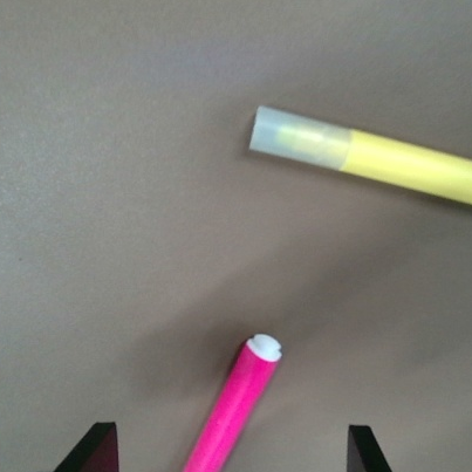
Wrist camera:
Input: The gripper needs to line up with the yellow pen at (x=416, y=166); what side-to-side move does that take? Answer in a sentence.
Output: For the fingers to line up with the yellow pen at (x=416, y=166), the hand should shift 0.067 metres right.
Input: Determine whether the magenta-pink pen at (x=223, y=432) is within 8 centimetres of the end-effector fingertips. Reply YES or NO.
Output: YES
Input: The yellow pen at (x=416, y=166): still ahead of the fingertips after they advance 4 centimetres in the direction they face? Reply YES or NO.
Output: NO
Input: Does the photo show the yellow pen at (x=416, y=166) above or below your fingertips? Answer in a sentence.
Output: The yellow pen at (x=416, y=166) appears above the fingertips in the photo.
